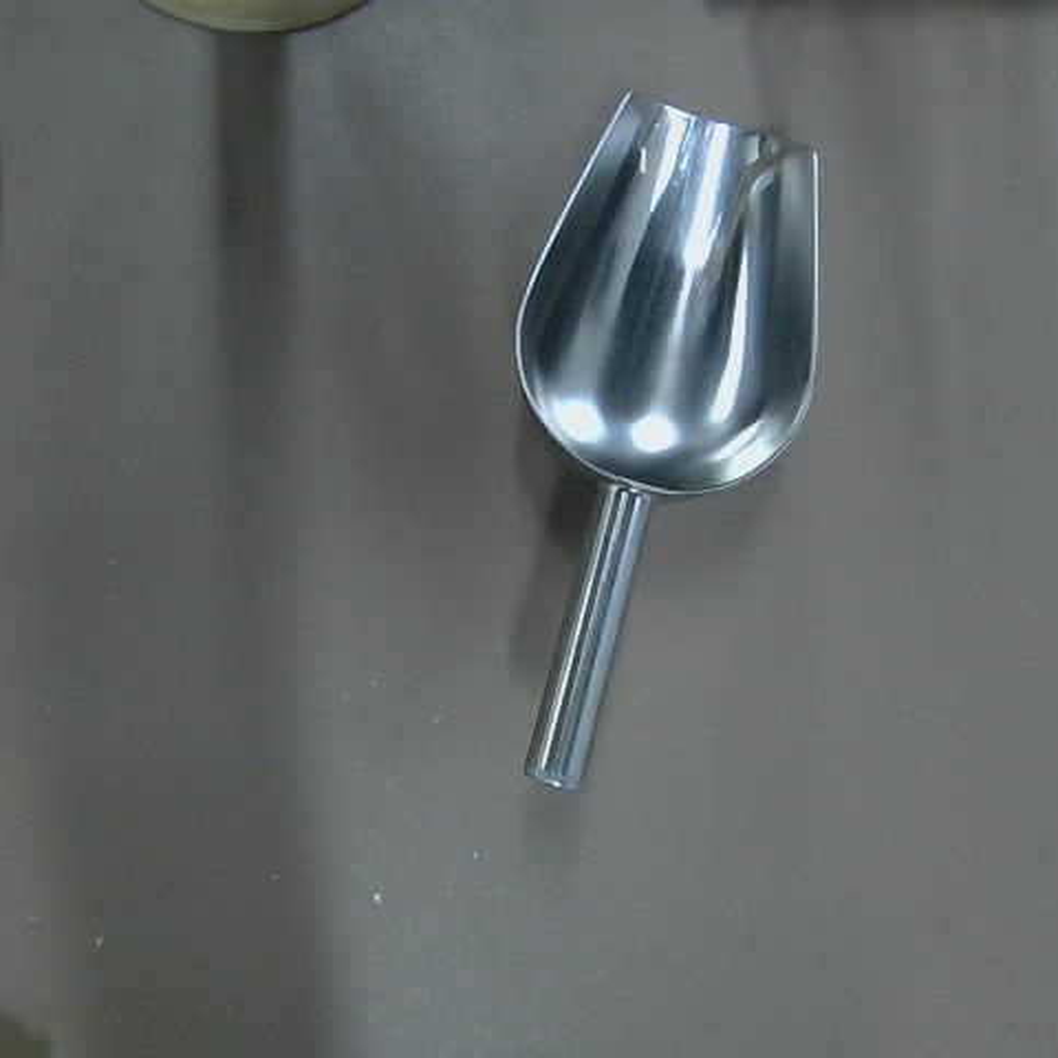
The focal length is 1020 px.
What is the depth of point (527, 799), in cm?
36.3
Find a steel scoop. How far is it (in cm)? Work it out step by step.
Position in the image: (668, 355)
Endpoints: (536, 780), (734, 126)
Apparent size = sqrt((734 - 536)**2 + (780 - 126)**2) = 683 px
Actual size ~ 23.7 cm
Depth = focal length * actual size / apparent size = 1020 * 23.7 / 683 = 35.4 cm
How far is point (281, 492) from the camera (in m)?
0.36
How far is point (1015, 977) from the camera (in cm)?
36.9
